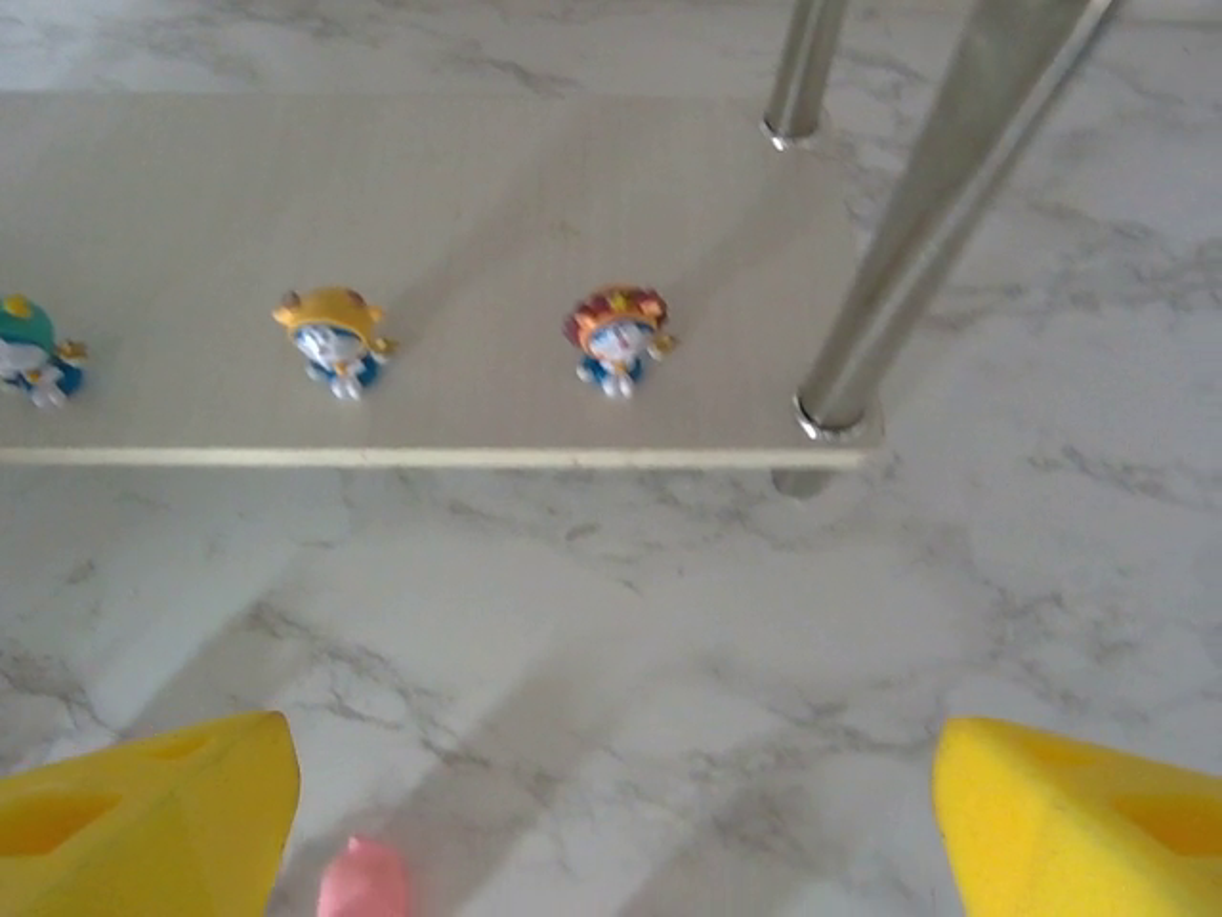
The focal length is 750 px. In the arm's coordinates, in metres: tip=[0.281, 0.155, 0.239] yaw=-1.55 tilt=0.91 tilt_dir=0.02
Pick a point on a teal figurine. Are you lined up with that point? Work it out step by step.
Teal figurine: pixel (35, 350)
Where the gripper would land if lowered vertically: (614, 824)
Offset right in the image ≈ -0.216 m
Offset up in the image ≈ 0.154 m
Image right, in the arm's axes = (cos(yaw), sin(yaw)) = (cos(-1.55), sin(-1.55)) = (0.021, -1.000)
Image up, in the arm's axes = (-sin(yaw), cos(yaw)) = (1.000, 0.021)
Move = offset right × image right + offset up × image up = -0.216 × (0.021, -1.000) + 0.154 × (1.000, 0.021) = (0.149, 0.219) m
Target = tip + move = (0.281, 0.155) + (0.149, 0.219) = (0.430, 0.374) m
Length of the move = √(0.149² + 0.219²) = 0.265 m
Lined up (within 0.02 m)? 0.265 ≥ 0.02, so no
